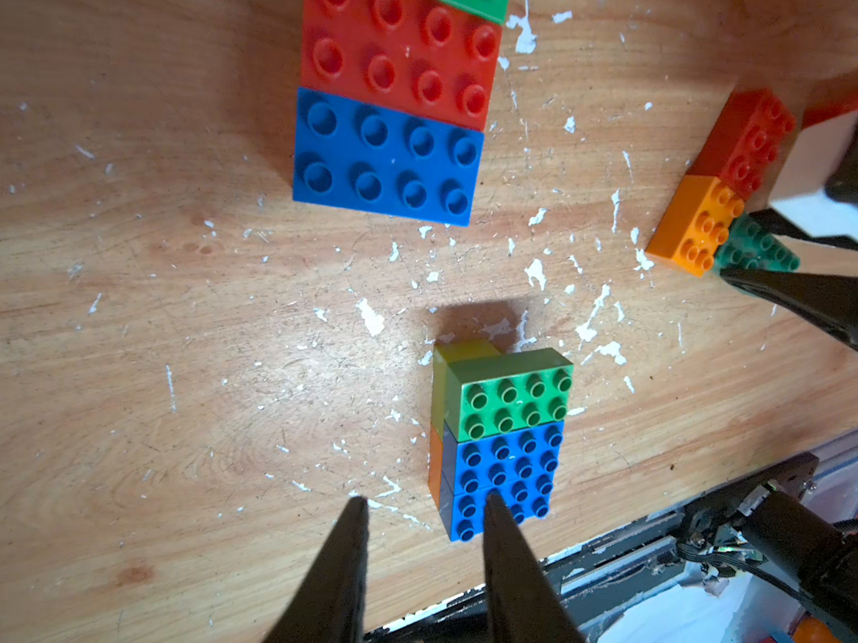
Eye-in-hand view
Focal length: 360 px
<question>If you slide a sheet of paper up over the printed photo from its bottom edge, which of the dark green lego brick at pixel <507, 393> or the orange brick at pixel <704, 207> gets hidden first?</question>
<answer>The dark green lego brick.</answer>
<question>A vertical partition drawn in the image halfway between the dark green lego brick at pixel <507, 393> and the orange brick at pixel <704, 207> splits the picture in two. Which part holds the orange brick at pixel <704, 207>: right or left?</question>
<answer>Right.</answer>
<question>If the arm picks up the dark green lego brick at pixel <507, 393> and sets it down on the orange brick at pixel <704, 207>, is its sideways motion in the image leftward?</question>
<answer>No.</answer>
